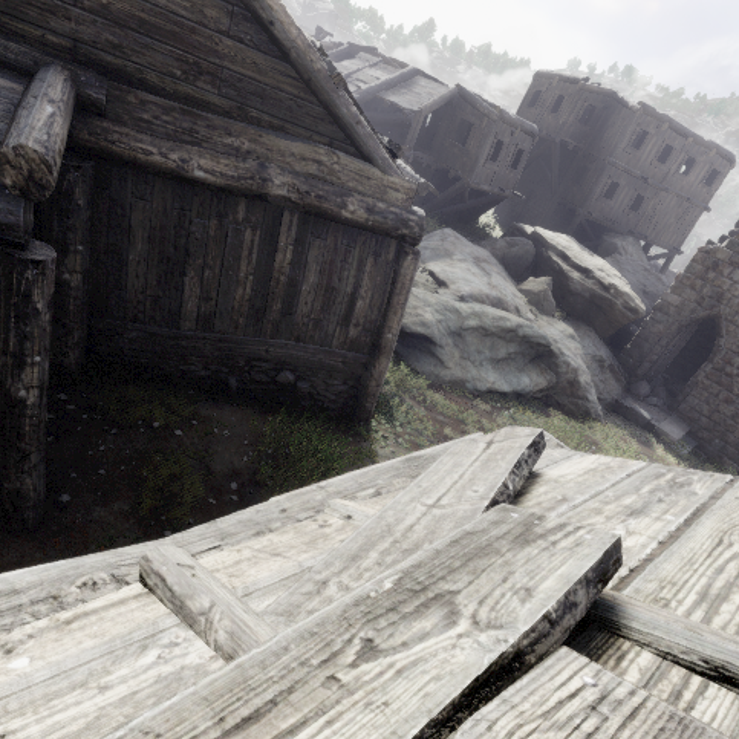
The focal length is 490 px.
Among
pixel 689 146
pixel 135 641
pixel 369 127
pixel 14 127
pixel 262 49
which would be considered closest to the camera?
pixel 135 641

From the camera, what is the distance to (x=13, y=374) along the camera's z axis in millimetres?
4786

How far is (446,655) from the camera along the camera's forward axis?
3.37ft

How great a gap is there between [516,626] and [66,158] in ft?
22.5

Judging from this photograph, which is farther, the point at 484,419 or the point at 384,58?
the point at 384,58

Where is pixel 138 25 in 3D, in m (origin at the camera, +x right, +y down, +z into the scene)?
(-2.51, -3.71, 5.72)

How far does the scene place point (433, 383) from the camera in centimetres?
1336

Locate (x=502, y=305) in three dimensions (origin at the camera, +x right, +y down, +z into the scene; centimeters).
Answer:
(454, -212, 1695)

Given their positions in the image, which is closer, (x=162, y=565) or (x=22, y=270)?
(x=162, y=565)

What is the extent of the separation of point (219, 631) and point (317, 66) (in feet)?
21.8

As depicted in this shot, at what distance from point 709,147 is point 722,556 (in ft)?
120

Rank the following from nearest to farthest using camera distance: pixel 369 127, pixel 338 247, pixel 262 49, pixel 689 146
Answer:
1. pixel 262 49
2. pixel 369 127
3. pixel 338 247
4. pixel 689 146

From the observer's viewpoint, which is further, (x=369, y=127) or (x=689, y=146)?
(x=689, y=146)

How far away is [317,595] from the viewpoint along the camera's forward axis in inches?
62.7

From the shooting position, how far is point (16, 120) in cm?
438

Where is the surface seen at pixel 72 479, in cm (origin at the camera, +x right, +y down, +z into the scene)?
(-383, 144, 623)

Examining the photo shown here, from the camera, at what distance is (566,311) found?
2077 centimetres

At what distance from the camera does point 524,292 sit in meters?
19.6

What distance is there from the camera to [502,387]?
14.5 m

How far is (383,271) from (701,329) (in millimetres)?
22072

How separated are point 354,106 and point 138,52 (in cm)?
258

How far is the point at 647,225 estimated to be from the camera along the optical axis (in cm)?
3170

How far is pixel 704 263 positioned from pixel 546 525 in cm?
2140
